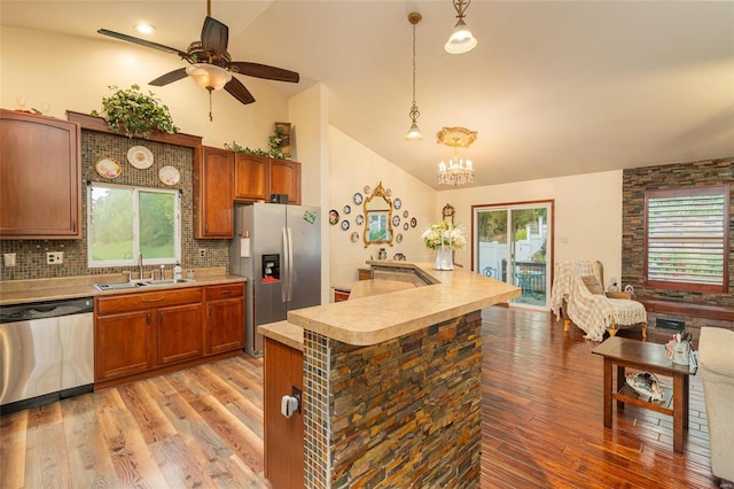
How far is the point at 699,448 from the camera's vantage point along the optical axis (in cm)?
225

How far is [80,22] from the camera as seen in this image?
3100mm

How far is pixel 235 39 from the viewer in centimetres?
388

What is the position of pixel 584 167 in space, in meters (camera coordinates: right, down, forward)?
(3.59, -1.28, 5.51)

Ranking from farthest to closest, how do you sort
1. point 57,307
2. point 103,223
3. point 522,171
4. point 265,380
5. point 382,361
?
point 522,171
point 103,223
point 57,307
point 265,380
point 382,361

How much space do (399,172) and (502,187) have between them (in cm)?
209

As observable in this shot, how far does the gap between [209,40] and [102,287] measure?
2563 millimetres

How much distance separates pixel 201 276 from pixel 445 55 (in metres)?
3.84

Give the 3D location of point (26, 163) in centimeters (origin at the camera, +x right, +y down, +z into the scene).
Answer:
(-292, -69, 286)

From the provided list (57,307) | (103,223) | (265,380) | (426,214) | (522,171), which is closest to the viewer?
(265,380)

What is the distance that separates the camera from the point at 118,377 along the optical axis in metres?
3.16

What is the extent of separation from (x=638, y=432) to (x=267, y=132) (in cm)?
516

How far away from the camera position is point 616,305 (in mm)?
4590

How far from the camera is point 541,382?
3227 mm

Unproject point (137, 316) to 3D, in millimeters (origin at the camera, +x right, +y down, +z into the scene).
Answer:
(-2226, 694, 3229)

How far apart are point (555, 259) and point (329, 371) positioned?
241 inches

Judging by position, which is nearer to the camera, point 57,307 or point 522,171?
point 57,307

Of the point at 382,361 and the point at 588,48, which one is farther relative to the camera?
the point at 588,48

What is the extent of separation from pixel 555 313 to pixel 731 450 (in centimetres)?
410

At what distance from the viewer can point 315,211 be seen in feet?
14.9

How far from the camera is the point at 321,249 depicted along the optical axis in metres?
4.62

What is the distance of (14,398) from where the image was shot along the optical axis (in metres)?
2.67

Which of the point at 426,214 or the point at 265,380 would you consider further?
the point at 426,214
